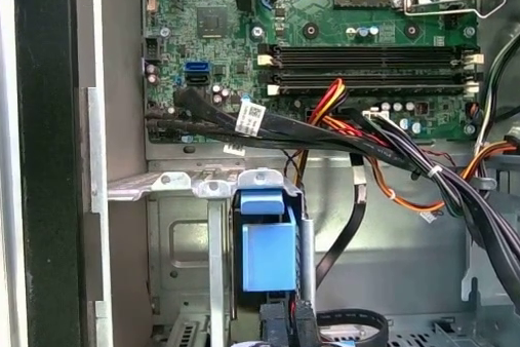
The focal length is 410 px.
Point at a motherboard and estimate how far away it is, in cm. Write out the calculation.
Location: (271, 1)
Edge pixels: (144, 23), (476, 23)
Span in pixels = 476 - 144 = 332 px
Real span ≈ 24.3 cm
Depth = focal length * real span / span in pixels = 410 * 24.3 / 332 = 30.0 cm
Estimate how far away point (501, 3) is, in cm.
27.9
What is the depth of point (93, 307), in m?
0.145
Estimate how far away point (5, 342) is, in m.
0.312
